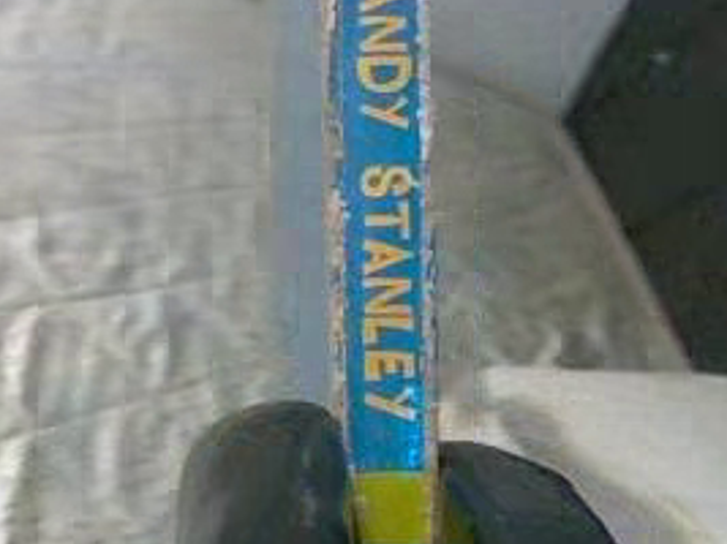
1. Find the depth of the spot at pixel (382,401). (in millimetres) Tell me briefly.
Depth: 84 millimetres.
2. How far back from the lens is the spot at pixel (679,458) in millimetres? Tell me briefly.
About 625 millimetres.
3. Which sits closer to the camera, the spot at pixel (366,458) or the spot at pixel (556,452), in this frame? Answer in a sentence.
The spot at pixel (366,458) is in front.
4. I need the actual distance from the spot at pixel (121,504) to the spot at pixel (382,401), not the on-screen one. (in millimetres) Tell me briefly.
Close to 539 millimetres.
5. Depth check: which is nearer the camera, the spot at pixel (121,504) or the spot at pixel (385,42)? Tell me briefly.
the spot at pixel (385,42)
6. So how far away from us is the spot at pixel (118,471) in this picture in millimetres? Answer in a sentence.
I'd estimate 611 millimetres.
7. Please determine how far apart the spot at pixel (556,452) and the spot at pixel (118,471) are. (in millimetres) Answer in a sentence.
I'd say 254 millimetres.
